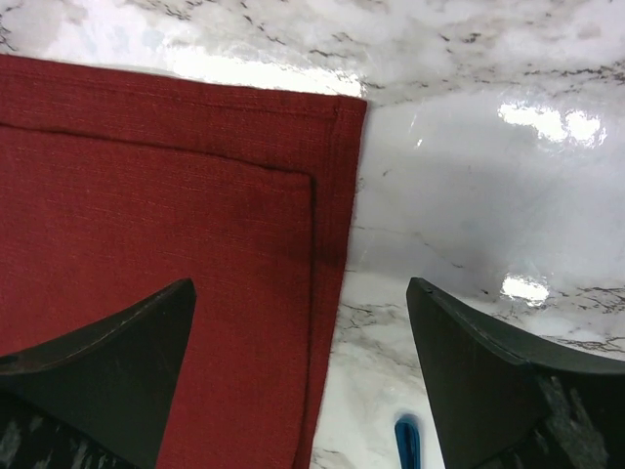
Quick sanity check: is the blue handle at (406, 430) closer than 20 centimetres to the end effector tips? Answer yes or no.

Yes

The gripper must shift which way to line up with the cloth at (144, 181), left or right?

My answer: left.

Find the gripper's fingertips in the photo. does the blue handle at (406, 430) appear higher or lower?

The blue handle at (406, 430) is lower in the photo.

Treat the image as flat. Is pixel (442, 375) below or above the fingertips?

In the image, pixel (442, 375) is below the fingertips.

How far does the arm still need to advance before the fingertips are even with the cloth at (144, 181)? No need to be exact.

About 0.06 metres along the axis.

